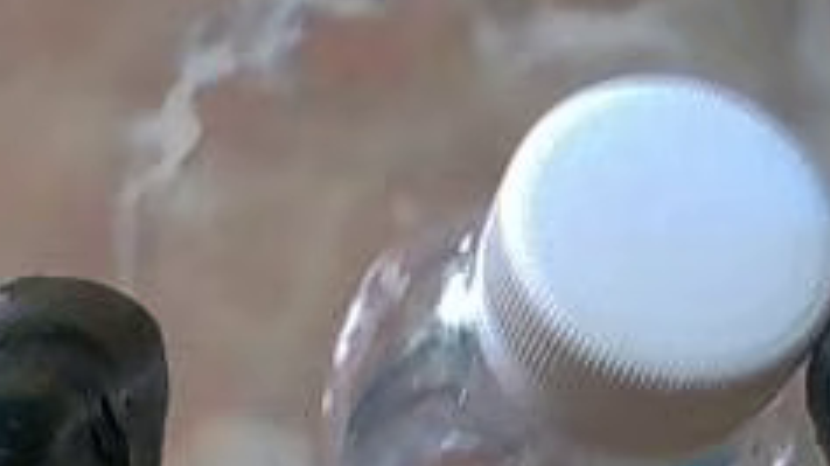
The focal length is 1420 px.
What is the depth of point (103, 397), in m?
0.088
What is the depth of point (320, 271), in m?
0.262
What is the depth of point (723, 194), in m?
0.117
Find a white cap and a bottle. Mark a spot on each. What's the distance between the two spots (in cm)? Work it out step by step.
White cap: at (660, 250), depth ≈ 11.4 cm
Bottle: at (562, 425), depth ≈ 12.0 cm
Gap in the image plane ≈ 1.6 cm
Depth gap = 12.0 - 11.4 = 0.6 cm
Total distance = sqrt(gap in the image plane^2 + depth gap^2) = sqrt(1.6^2 + 0.6^2) = 1.7 cm
